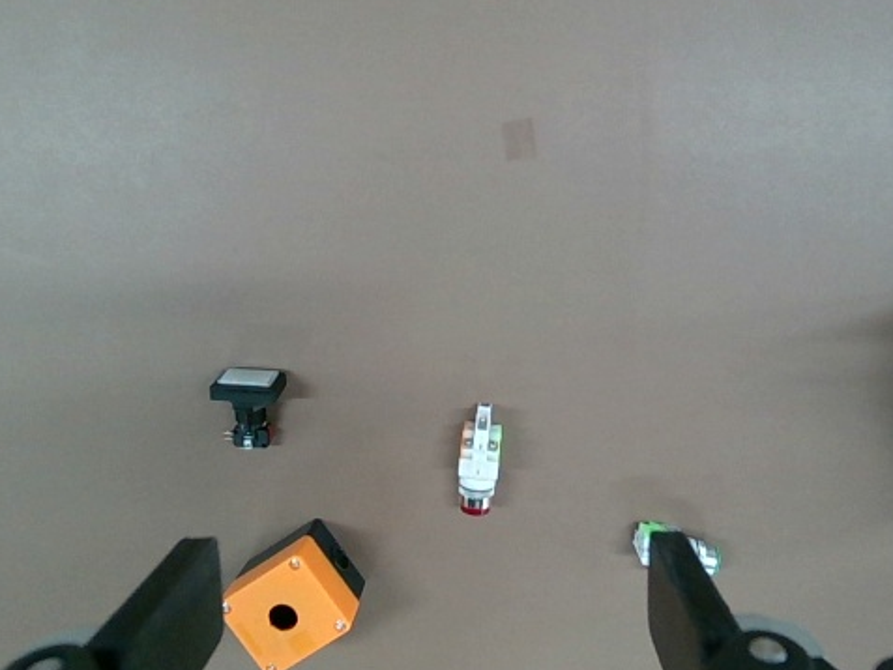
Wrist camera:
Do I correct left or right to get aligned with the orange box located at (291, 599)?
To center on the orange box, the arm must translate left.
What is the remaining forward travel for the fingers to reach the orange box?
Looking down the gripper's axis, the fingertips are behind the orange box by 35.0 cm.
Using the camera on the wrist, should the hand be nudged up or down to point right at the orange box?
In the wrist camera image, pointing straight at the orange box requires the gripper to move down.
